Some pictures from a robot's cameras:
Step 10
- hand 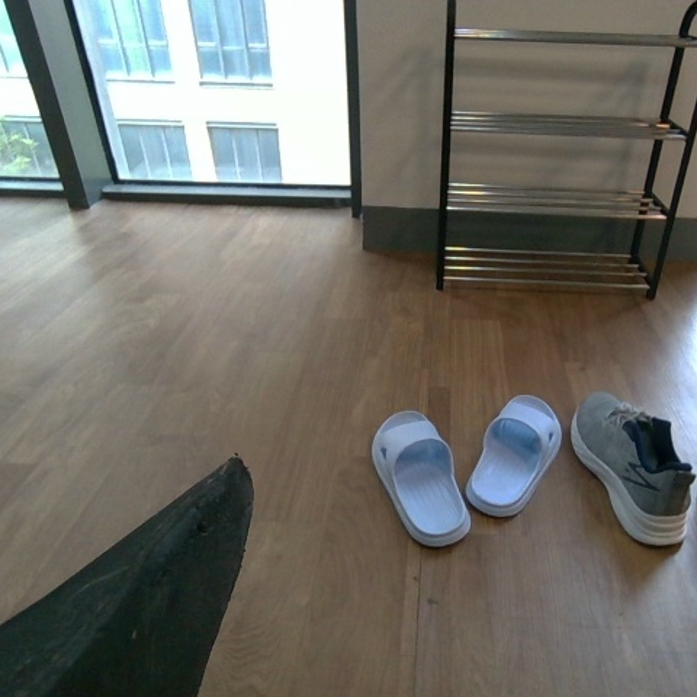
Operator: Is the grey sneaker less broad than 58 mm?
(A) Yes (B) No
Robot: (B) No
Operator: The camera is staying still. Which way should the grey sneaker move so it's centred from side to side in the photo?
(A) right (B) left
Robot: (B) left
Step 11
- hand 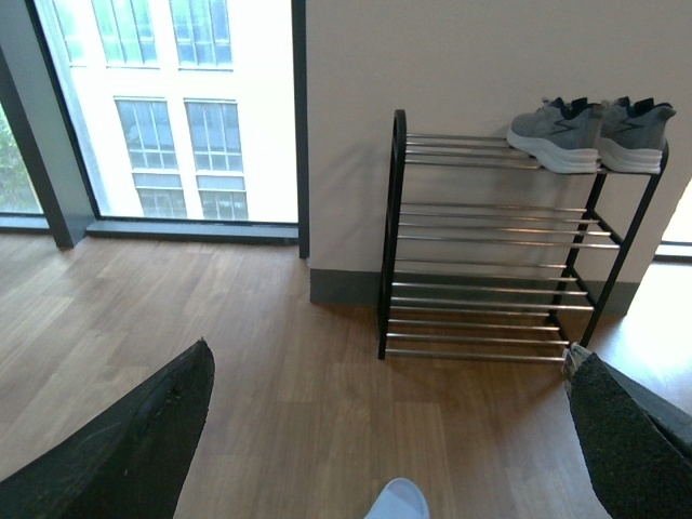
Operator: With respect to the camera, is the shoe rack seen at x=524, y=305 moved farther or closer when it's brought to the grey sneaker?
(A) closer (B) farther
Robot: (A) closer
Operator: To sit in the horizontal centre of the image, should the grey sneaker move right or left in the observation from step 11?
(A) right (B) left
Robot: (B) left
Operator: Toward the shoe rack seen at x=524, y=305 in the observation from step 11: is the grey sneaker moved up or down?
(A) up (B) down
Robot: (B) down
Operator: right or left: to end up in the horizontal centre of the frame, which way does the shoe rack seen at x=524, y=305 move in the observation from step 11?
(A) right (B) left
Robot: (B) left
